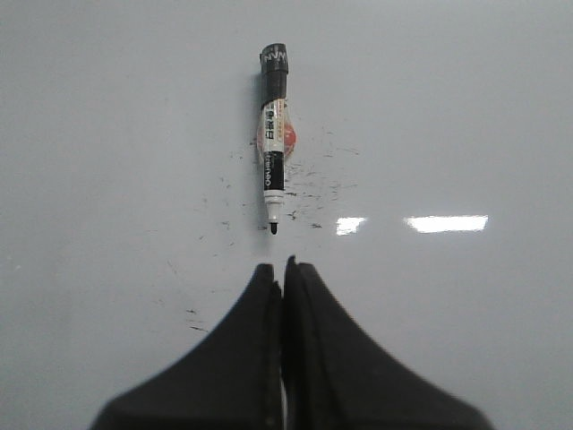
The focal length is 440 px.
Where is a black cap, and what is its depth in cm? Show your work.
Position in the image: (273, 58)
Endpoints: (272, 44), (276, 99)
Size in pixels = √((276 − 272)² + (99 − 44)²) = 55 px
Real size ≈ 4.0 cm
Depth = focal length × real size ÷ size in pixels = 440 × 4.0 ÷ 55 = 32.0 cm
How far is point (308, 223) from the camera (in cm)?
33.1
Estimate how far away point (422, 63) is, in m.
0.344
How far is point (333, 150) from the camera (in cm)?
33.8
